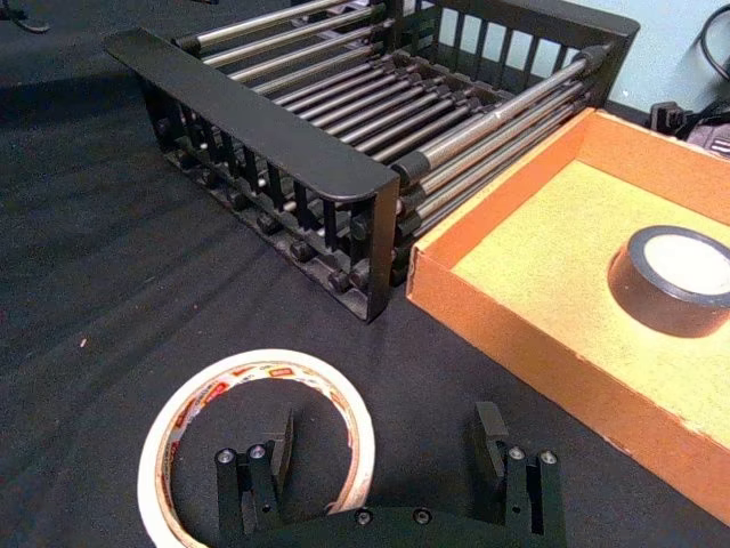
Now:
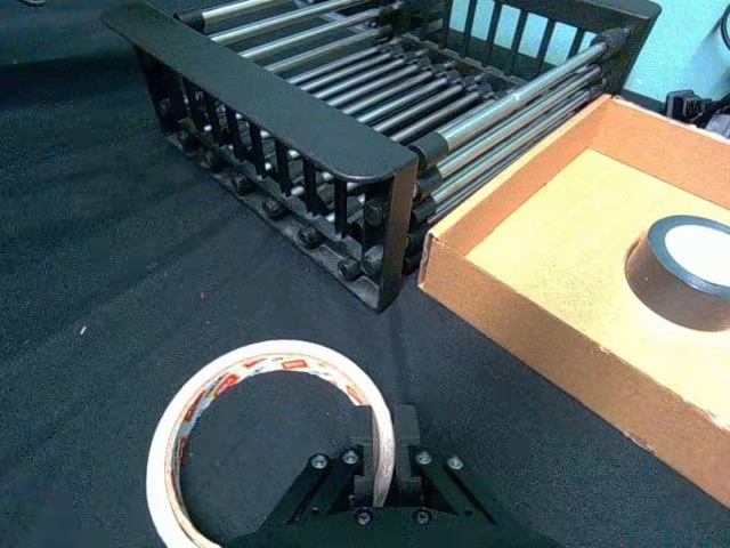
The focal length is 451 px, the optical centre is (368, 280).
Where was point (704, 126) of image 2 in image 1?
[686, 137]
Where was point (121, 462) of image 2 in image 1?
[117, 470]
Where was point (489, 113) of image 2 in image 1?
[472, 130]
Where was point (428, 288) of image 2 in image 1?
[416, 299]
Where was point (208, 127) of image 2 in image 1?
[204, 145]
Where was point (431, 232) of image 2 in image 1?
[416, 245]
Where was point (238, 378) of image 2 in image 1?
[228, 386]
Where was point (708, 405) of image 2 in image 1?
[682, 410]
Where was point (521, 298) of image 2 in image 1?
[503, 309]
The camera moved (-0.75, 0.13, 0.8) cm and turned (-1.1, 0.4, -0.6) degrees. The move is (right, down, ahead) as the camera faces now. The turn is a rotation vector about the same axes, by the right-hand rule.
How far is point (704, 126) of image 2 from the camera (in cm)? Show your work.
In image 1: (686, 137)
Lens distortion: small
Corrected for the turn = (686, 137) rotated by (1.1, -0.4, 0.6) degrees = (685, 131)
Disparity in x = 685 − 704 = -19 px
Pixels from centre = 685 − 368 = 317 px
Depth = (focal length × move right − pixels from centre × move ahead) ÷ disparity = (451 × (-0.75) − 317 × 0.8) ÷ (-19) = (-338.25 − 253.6) ÷ (-19) = -591.85 ÷ (-19) = 31.2 cm
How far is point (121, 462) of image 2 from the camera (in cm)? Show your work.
In image 1: (117, 470)
Lens distortion: small
Corrected for the turn = (117, 470) rotated by (1.1, -0.4, 0.6) degrees = (113, 458)
Disparity in x = 113 − 121 = -8 px, too small to triangulate
Estimated depth ≈ 17.2 cm
